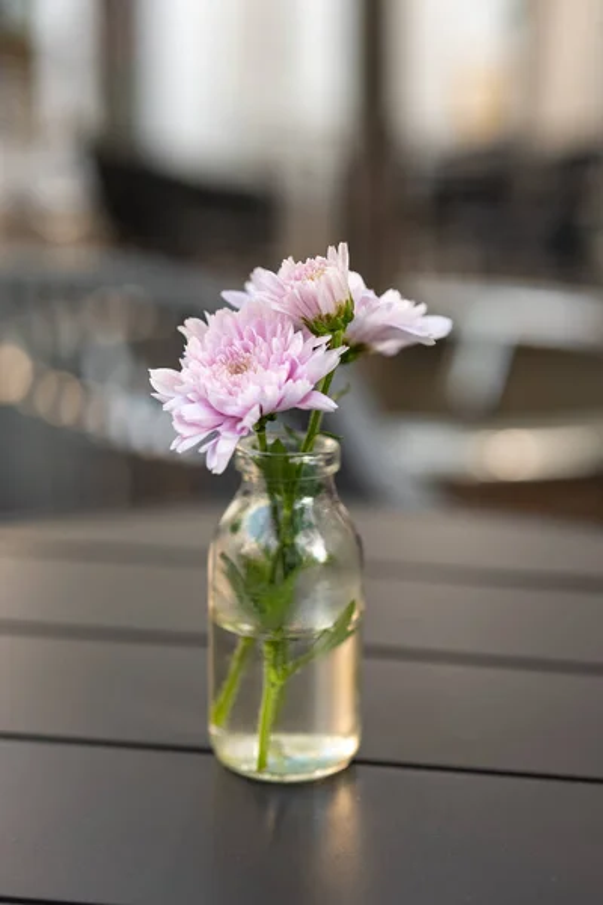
width across the green stem at pixel x=269, y=703: 0.006 m
larger by longest dimension, the flower bouquet vs the small clear glass bottle: the flower bouquet
the small clear glass bottle width (real): 0.049 m
